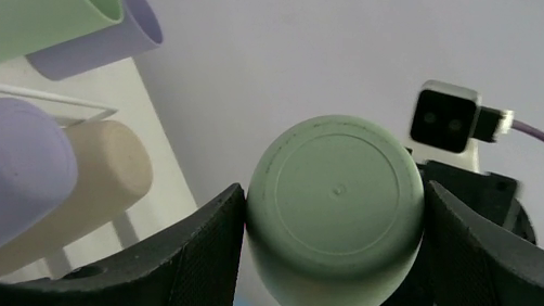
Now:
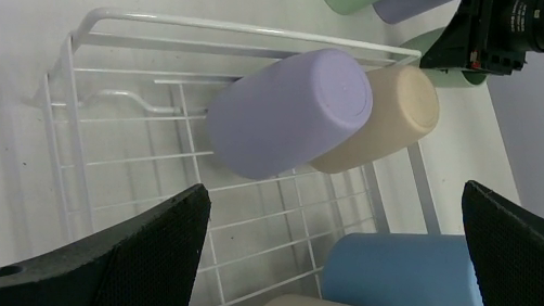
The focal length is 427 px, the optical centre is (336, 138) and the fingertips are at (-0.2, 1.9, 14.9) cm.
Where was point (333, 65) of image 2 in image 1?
[16, 122]
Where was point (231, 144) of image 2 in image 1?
out of view
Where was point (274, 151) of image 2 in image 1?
out of view
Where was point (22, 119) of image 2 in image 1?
out of view
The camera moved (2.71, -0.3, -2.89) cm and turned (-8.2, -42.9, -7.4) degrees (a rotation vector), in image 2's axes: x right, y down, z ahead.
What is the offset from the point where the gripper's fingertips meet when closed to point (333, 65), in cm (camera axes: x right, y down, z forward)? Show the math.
In image 1: (16, 122)
Lens distortion: small
With the camera's turn undone = (16, 122) rotated by (8.2, 42.9, 7.4) degrees = (386, 52)
Shift in x = 386 - 333 = 53 px
Pixels from centre = 386 - 336 = 50 px
Depth = (focal length * move right - pixels from centre * move ahead) / shift = (427 * 2.71 - 50 * (-2.89)) / 53 = (1157.17 - (-144.5)) / 53 = 1301.67 / 53 = 24.6 cm
Right of the camera = (x - centre x) * depth / focal length = (333 - 336) * 24.6 / 427 = -0.2 cm
Down from the camera = (y - centre y) * depth / focal length = (65 - 138) * 24.6 / 427 = -4.2 cm
From the fingertips = (right, down, depth) - fingertips = (-0.2, -4.2, 24.6) - (-0.2, 1.9, 14.9) = (0.0, -6.1, 9.7) cm
Is that point where the fingertips would close? no
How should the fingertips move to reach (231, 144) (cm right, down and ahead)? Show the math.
In image 1: out of view, so can't triangulate
Depth ≈ 29.1 cm
Right of the camera = (x - centre x) * depth / focal length = (231 - 336) * 29.1 / 427 = -7.2 cm
Down from the camera = (y - centre y) * depth / focal length = (144 - 138) * 29.1 / 427 = 0.4 cm
From the fingertips = (right, down, depth) - fingertips = (-7.2, 0.4, 29.1) - (-0.2, 1.9, 14.9) = (-7.0, -1.5, 14.2) cm
Is that point where the fingertips would close? no
